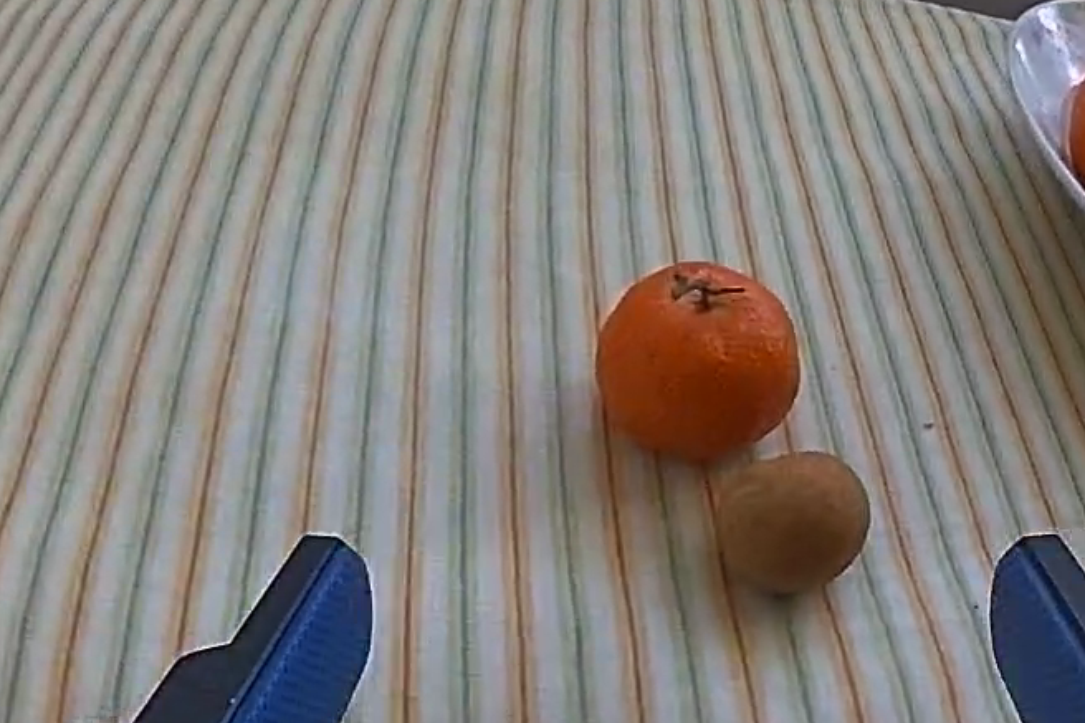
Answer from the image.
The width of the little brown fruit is 27 millimeters.
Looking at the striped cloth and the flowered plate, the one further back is the flowered plate.
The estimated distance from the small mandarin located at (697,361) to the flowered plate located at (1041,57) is 174 millimeters.
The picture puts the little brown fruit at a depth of 166 millimeters.
